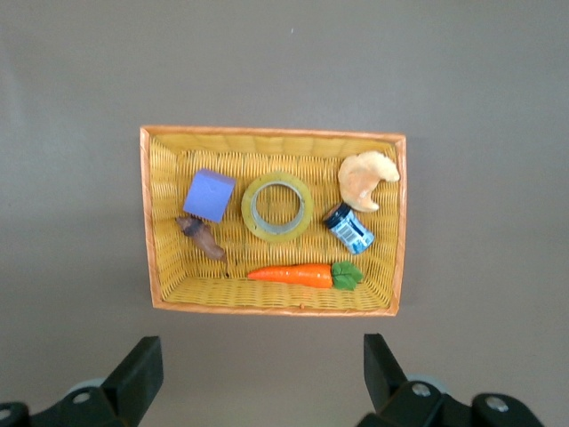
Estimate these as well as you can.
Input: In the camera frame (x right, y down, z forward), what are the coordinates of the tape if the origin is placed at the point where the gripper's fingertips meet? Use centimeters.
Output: (-1.0, -3.0, 39.0)
